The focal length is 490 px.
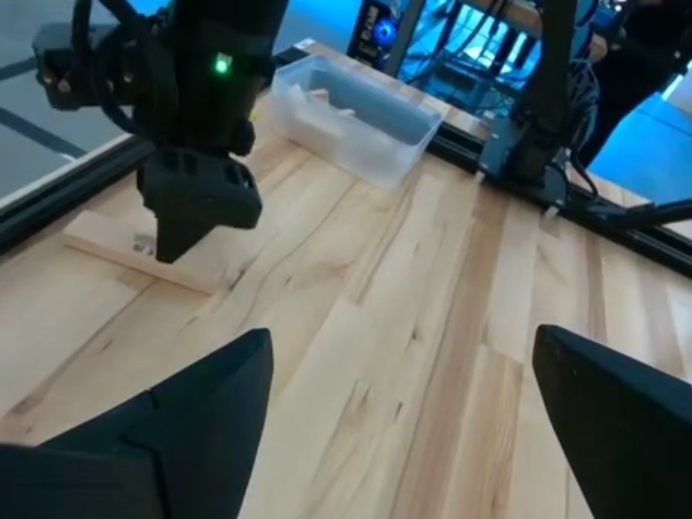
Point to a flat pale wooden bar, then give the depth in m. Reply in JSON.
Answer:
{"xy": [139, 250], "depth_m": 0.388}

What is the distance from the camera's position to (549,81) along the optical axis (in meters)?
0.549

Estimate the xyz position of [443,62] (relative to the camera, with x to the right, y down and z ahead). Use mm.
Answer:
(550, -1114, 2748)

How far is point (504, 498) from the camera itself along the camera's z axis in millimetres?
334

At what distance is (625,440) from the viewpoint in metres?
0.074

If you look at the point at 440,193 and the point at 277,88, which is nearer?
the point at 277,88

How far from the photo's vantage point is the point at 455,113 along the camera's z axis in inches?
30.72

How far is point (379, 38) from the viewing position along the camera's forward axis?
2516 mm

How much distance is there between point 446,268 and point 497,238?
0.348 feet

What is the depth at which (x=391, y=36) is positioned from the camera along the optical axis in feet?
8.096

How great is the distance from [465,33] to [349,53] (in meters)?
0.801

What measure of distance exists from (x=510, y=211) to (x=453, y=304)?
0.716 ft

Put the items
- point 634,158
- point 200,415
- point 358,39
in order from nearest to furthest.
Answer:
point 200,415 → point 358,39 → point 634,158

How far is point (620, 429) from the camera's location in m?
0.075

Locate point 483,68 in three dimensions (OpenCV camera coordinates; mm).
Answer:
(808, -1121, 2843)

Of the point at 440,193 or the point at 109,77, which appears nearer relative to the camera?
the point at 109,77

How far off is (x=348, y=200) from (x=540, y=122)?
0.275 metres

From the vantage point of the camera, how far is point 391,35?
8.093ft
